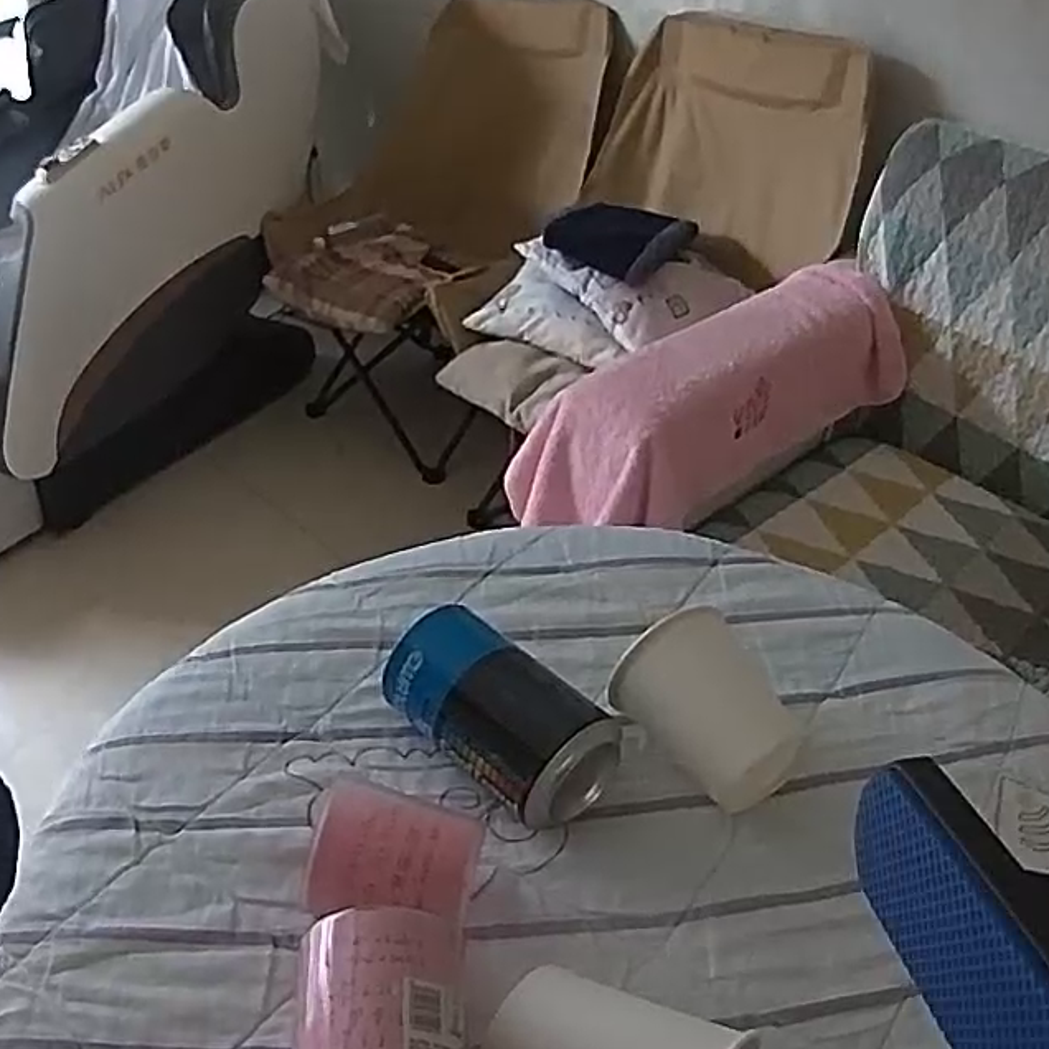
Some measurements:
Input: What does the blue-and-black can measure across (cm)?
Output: 6 centimetres.
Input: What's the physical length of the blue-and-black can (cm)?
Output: 12 centimetres.
